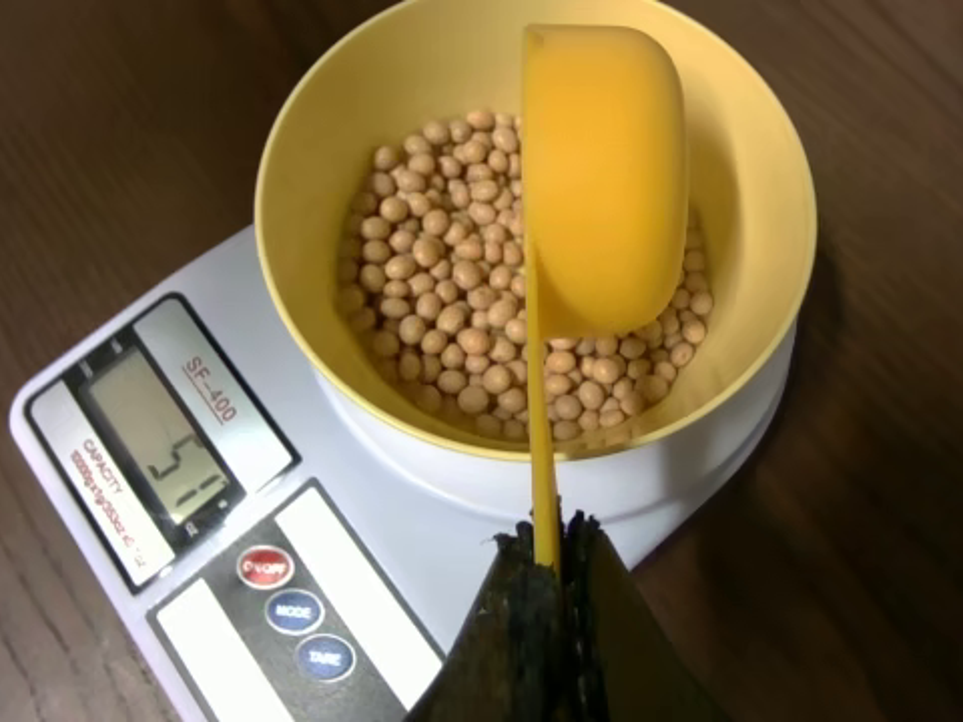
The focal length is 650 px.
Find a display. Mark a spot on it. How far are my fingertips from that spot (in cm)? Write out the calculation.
Where the fingertips would meet: at (536, 596), depth ≈ 9.5 cm
Display: at (127, 392), depth ≈ 18.6 cm
Forward = object depth - fingertip depth = 18.6 - 9.5 = 9.1 cm
Right of the fingertips ≈ -11.8 cm
Down from the fingertips ≈ -2.5 cm
Distance = √(forward² + right² + down²) = √(9.1² + (-11.8)² + (-2.5)²) = 15.1 cm
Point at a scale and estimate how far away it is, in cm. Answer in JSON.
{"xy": [283, 530], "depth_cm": 17.3}
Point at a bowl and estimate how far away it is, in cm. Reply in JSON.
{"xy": [426, 67], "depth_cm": 16.5}
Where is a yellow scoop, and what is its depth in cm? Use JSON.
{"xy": [604, 149], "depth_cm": 10.8}
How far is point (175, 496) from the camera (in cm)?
17.7
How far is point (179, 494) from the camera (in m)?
0.177
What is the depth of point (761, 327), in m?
0.140
